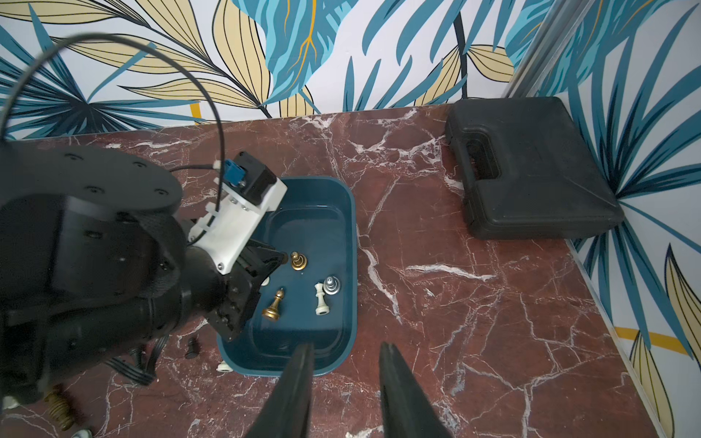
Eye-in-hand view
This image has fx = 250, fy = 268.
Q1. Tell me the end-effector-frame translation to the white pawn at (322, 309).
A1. 3.2 centimeters left; 17.2 centimeters down; 18.8 centimeters forward.

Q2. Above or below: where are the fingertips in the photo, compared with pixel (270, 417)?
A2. Above.

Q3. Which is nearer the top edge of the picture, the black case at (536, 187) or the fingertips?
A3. The black case at (536, 187).

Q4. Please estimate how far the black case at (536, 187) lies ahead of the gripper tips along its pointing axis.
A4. 27.2 centimeters.

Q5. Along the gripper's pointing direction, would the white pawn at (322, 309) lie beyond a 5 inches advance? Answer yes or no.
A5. Yes.

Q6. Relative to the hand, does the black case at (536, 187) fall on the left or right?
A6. Right.

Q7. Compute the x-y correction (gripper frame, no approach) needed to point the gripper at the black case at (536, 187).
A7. 27.4 centimeters right; 3.6 centimeters down.

